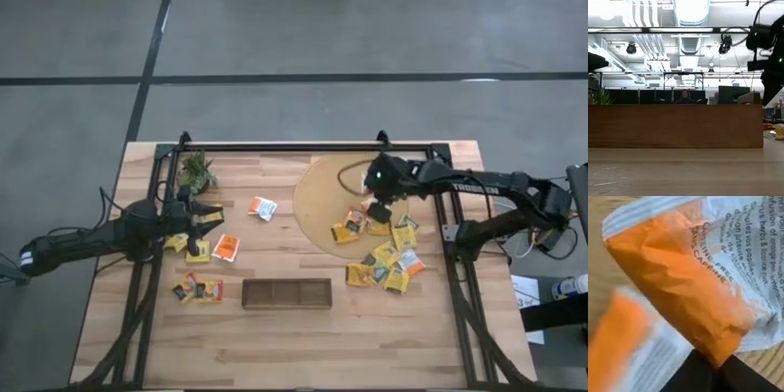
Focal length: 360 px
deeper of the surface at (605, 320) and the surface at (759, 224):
The surface at (605, 320).
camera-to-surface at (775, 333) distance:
0.100 m.
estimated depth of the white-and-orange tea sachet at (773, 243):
0.094 m.
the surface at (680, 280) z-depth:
0.086 m.
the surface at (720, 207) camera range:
0.088 m.
